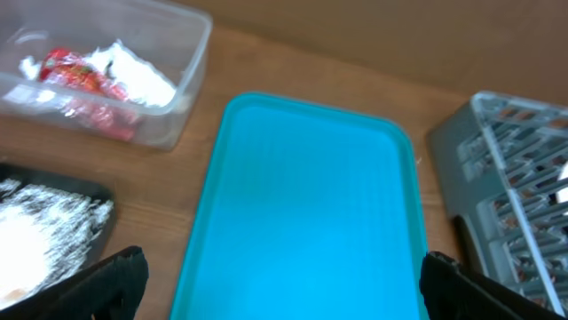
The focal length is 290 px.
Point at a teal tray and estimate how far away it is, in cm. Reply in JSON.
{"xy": [306, 248], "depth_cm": 36.0}
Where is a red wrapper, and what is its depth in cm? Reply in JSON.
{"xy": [66, 70], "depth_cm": 35.6}
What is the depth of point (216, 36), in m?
0.530
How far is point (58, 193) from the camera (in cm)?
33.1
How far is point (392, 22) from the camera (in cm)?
49.4
